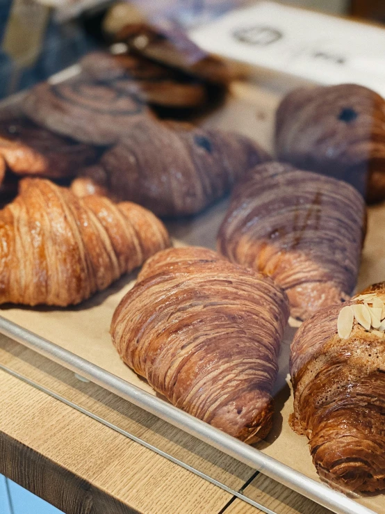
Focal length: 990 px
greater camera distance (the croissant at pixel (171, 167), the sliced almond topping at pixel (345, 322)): croissant
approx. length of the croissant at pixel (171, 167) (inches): 6
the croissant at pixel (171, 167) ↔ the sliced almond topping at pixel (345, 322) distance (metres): 0.30
